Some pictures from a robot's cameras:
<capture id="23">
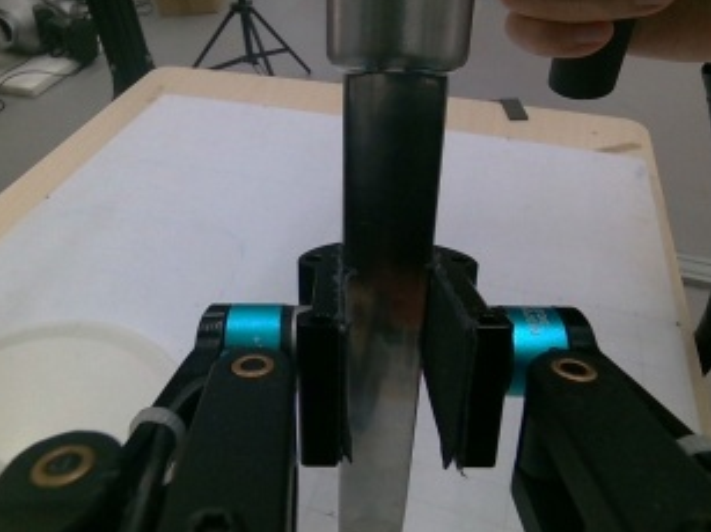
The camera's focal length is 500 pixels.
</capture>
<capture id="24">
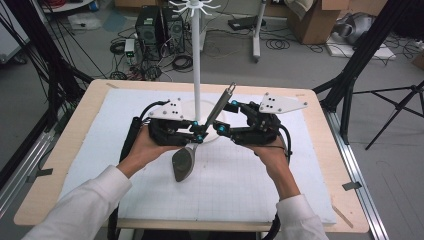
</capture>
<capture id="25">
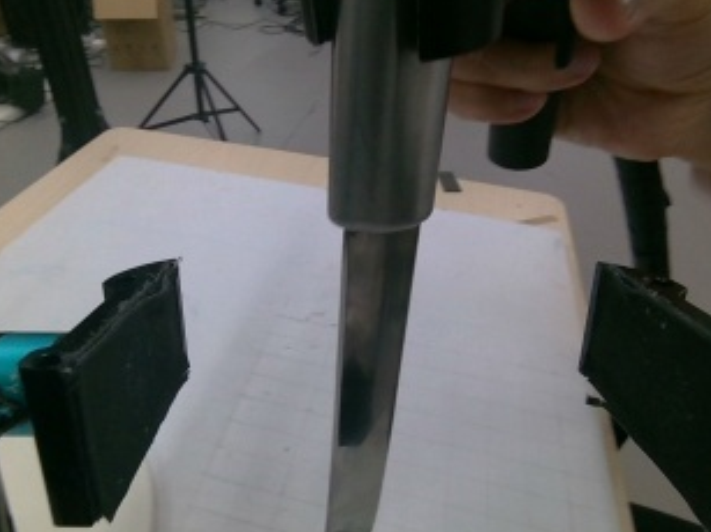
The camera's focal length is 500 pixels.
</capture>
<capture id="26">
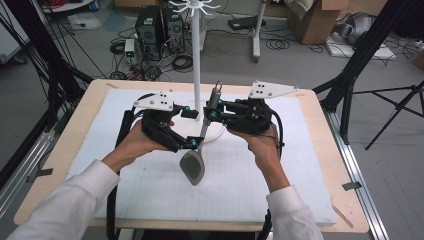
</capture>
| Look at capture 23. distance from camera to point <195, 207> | 422 mm |
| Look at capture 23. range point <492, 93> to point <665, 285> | 1650 mm |
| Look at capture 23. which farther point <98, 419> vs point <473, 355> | Point <98, 419> |
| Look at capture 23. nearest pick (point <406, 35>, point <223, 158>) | Point <406, 35> |
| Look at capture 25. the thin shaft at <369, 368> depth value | 101 mm |
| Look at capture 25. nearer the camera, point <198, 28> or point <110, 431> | Point <110, 431> |
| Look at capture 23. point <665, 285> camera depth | 364 mm |
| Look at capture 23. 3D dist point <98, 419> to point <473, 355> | 269 mm |
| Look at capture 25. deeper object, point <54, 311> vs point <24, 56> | Point <24, 56> |
